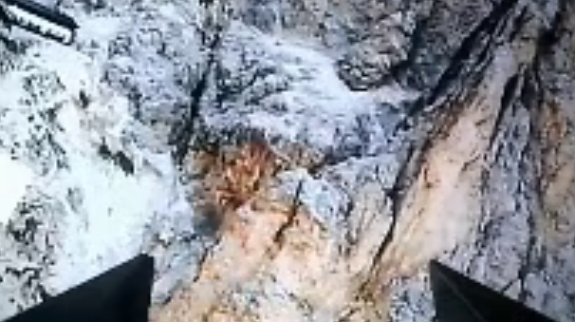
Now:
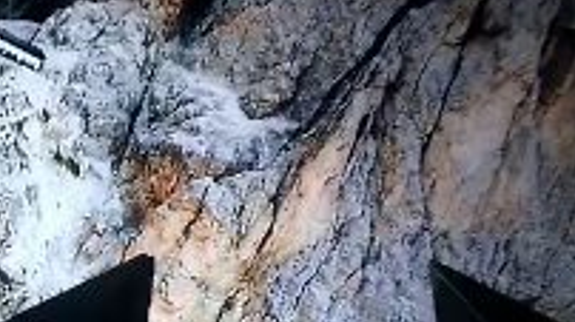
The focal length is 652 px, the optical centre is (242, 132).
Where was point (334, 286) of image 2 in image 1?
hidden
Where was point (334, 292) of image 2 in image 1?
hidden
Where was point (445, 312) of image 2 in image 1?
on the gripper
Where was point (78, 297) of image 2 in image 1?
on the gripper
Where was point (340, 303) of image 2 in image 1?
out of view
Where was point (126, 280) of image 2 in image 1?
on the gripper
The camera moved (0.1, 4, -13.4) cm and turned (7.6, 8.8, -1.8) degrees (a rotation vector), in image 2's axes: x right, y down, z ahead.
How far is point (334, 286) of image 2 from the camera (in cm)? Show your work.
Match in image 1: hidden, so can't triangulate
Depth ≈ 48.4 cm
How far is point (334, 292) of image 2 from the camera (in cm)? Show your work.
Match in image 1: hidden, so can't triangulate
Depth ≈ 48.4 cm
